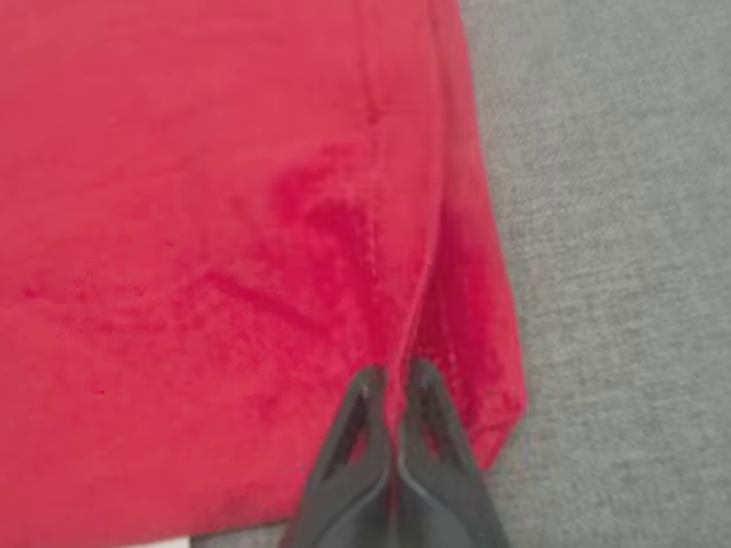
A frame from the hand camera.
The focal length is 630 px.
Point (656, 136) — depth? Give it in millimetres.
roughly 113 mm
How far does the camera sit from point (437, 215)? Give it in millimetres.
roughly 112 mm
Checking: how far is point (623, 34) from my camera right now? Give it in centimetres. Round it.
roughly 13 cm
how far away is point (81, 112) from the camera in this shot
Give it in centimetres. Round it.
roughly 15 cm
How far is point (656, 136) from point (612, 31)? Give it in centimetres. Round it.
roughly 3 cm
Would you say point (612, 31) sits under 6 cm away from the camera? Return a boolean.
false
